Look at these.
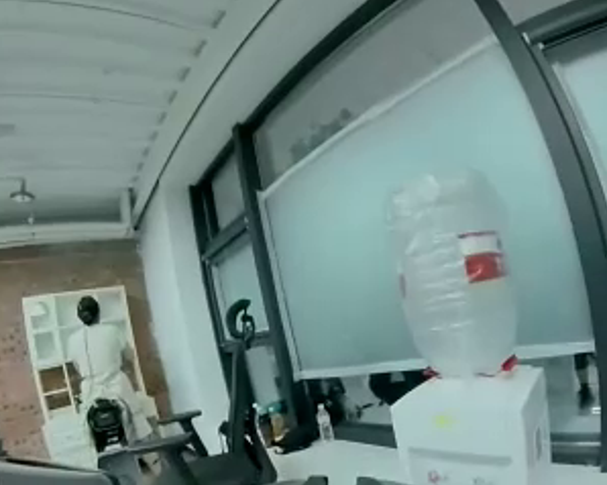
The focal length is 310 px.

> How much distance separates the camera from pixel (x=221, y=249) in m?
2.49 metres
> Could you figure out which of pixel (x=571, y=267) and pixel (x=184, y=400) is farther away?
Pixel (x=184, y=400)
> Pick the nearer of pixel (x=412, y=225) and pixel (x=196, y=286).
Pixel (x=412, y=225)
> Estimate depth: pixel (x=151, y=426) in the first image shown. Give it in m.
2.15 metres
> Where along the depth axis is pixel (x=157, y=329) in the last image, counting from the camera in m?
3.00 metres
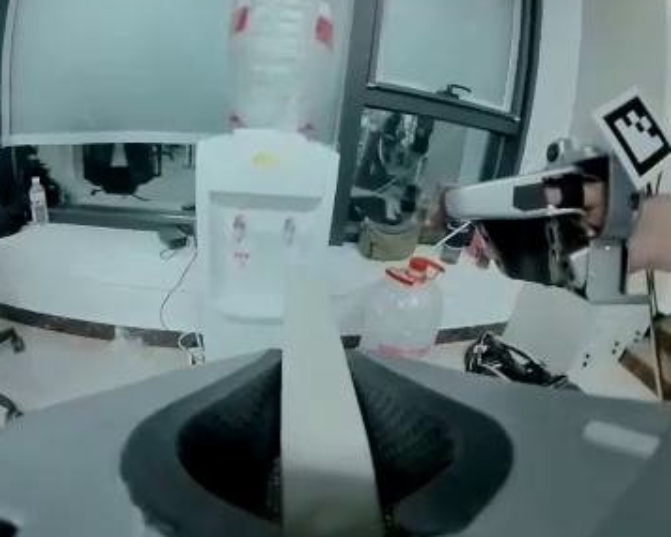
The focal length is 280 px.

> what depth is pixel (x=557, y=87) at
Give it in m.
0.97 metres
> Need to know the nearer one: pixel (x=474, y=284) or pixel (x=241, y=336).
Pixel (x=241, y=336)
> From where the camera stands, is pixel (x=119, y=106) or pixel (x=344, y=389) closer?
Pixel (x=344, y=389)
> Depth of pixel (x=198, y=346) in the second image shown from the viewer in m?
1.06 metres
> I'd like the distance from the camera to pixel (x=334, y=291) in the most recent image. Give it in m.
1.09 metres
